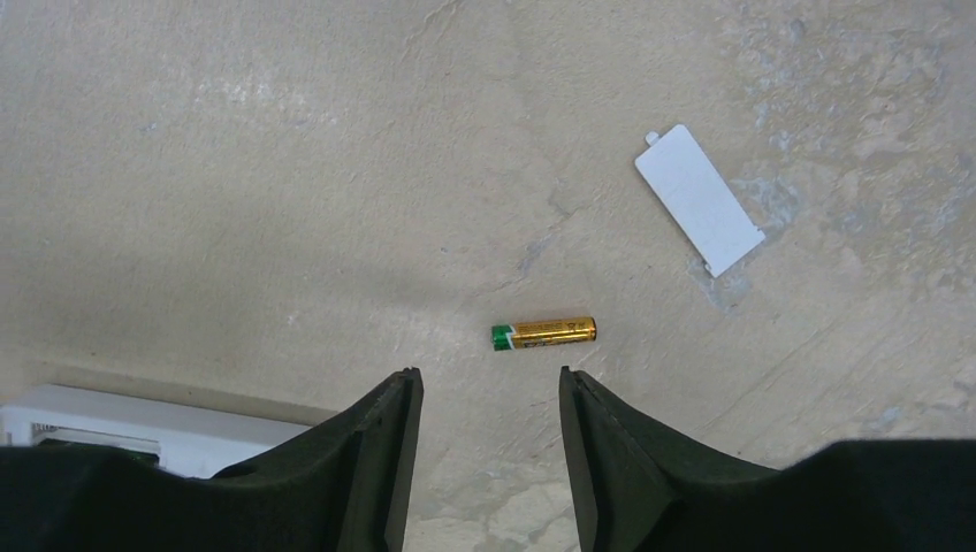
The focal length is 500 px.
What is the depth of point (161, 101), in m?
0.180
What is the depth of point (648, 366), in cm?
22.1
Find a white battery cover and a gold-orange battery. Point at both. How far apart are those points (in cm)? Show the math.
White battery cover: at (700, 200), depth ≈ 19.9 cm
Gold-orange battery: at (543, 332), depth ≈ 20.4 cm
Offset across the image ≈ 8.2 cm
Depth offset = 20.4 − 19.9 = 0.5 cm
Total distance = √(offset across the image² + depth offset²) = √(8.2² + 0.5²) = 8.2 cm
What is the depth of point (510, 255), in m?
0.204
